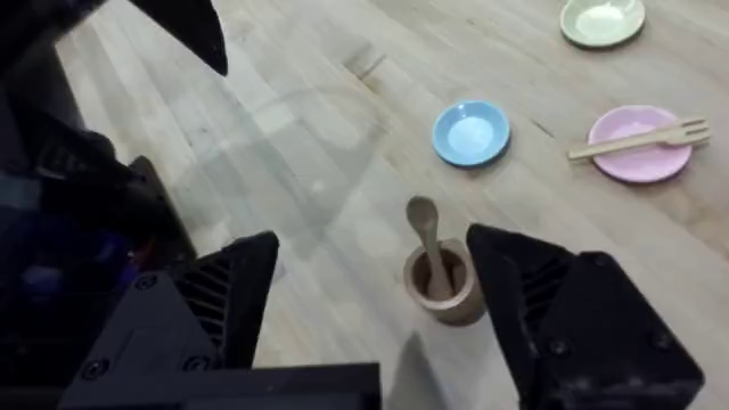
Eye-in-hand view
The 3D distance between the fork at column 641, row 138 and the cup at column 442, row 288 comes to two hundred eighteen millimetres.
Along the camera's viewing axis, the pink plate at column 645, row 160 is three hundred sixty-seven millimetres out.
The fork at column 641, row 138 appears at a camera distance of three hundred sixty-two millimetres.
